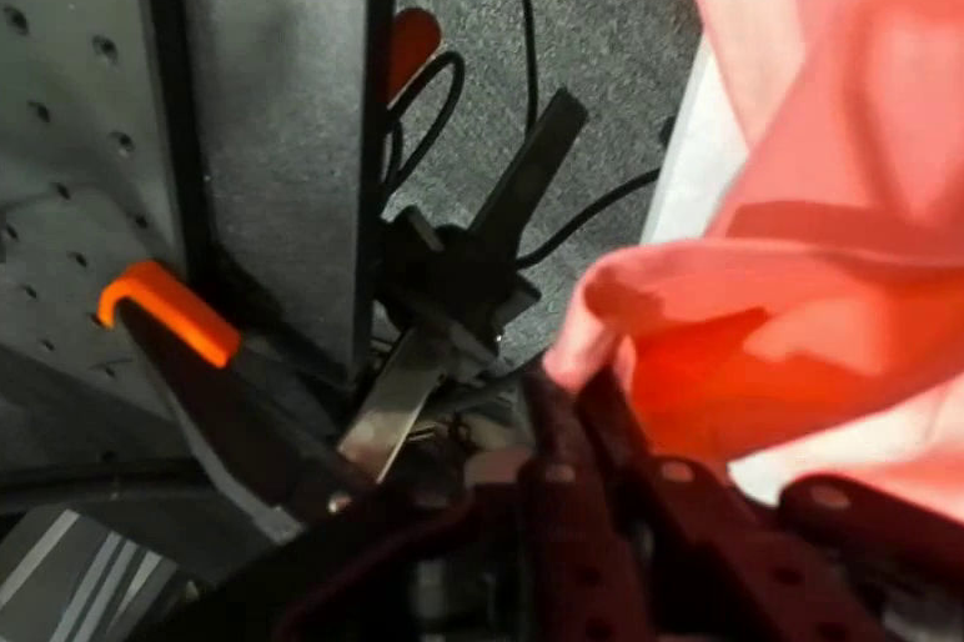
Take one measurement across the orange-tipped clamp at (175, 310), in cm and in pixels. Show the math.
Real size ≈ 3.7 cm
Edges: (107, 286), (239, 334)
Apparent size = √((239 − 107)² + (334 − 286)²) = 140 px
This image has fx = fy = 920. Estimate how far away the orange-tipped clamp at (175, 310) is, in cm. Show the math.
Distance = focal length × real size / apparent size = 920 × 3.7 / 140 = 24.3 cm
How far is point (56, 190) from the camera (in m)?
0.245
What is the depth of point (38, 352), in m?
0.309
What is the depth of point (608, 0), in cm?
103.1
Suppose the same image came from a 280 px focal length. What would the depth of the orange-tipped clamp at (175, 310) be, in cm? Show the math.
Distance = focal length × real size / apparent size = 280 × 3.7 / 140 = 7.4 cm
